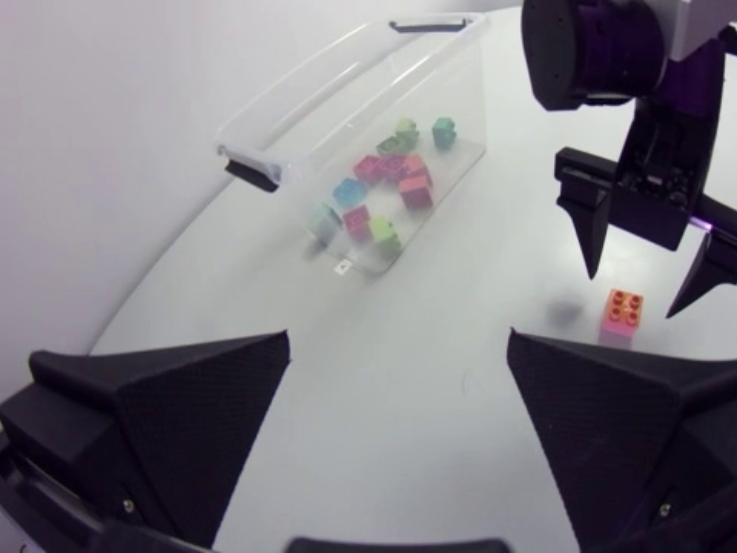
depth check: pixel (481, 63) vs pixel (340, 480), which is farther Pixel (481, 63)
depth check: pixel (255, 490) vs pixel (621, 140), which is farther Pixel (621, 140)
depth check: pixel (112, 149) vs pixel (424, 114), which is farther Pixel (112, 149)
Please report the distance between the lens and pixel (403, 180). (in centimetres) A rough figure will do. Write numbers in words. Thirty-two centimetres
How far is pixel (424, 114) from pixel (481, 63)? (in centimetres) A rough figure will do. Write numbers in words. Twelve centimetres
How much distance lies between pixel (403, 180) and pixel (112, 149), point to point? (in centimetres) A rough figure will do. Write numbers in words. Fifty centimetres
